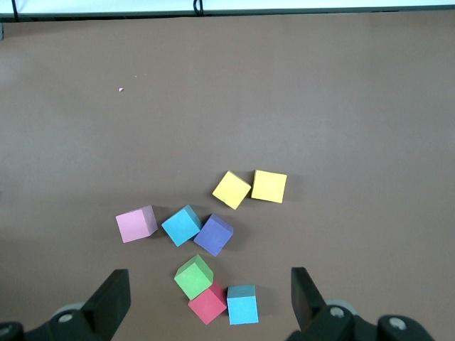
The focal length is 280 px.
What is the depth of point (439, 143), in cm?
61.2
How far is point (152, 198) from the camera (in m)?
0.640
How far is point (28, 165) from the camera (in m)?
0.646
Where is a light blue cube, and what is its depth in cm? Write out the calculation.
Location: (242, 305)
Edges: (227, 306), (256, 303)
Apparent span = √((256 − 227)² + (306 − 303)²) = 29 px
Real span ≈ 6.1 cm
Depth = focal length × real span ÷ apparent span = 280 × 6.1 ÷ 29 = 58.9 cm
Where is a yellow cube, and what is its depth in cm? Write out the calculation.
Location: (231, 191)
Edges: (220, 182), (243, 198)
Apparent span = √((243 − 220)² + (198 − 182)²) = 28 px
Real span ≈ 5.9 cm
Depth = focal length × real span ÷ apparent span = 280 × 5.9 ÷ 28 = 59.0 cm
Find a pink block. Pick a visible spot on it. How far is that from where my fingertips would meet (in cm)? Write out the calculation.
Where the fingertips would meet: at (211, 271), depth ≈ 16.4 cm
Pink block: at (138, 223), depth ≈ 57.3 cm
Forward = object depth − fingertip depth = 57.3 − 16.4 = 40.9 cm
Right of the fingertips ≈ -17.9 cm
Down from the fingertips ≈ 4.8 cm
Distance = √(forward² + right² + down²) = √(40.9² + (-17.9)² + 4.8²) = 44.9 cm
